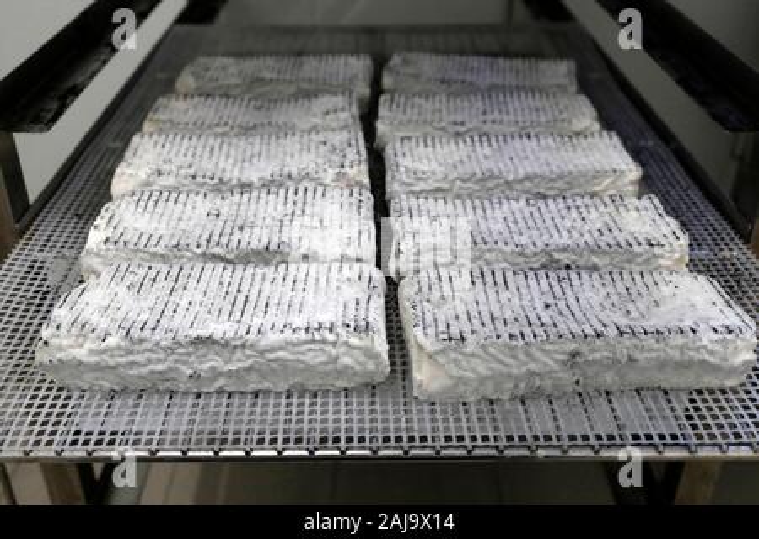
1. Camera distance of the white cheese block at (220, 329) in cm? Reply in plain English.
About 74.7 cm.
